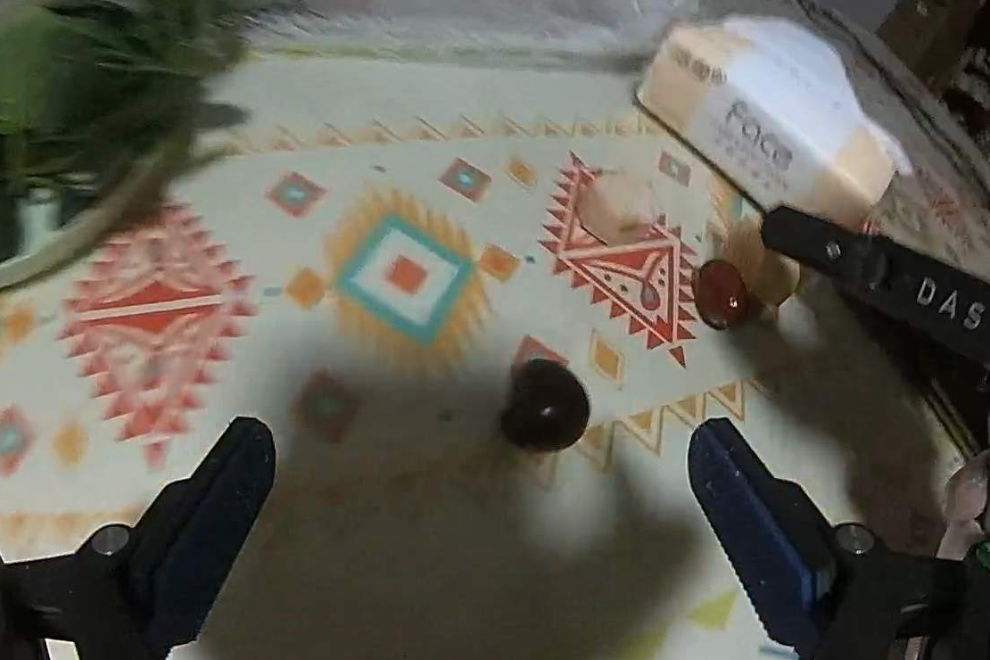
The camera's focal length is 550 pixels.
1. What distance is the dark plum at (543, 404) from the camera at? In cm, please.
15.2
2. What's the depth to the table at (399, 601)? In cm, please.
13.0
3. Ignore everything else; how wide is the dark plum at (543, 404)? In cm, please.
2.6
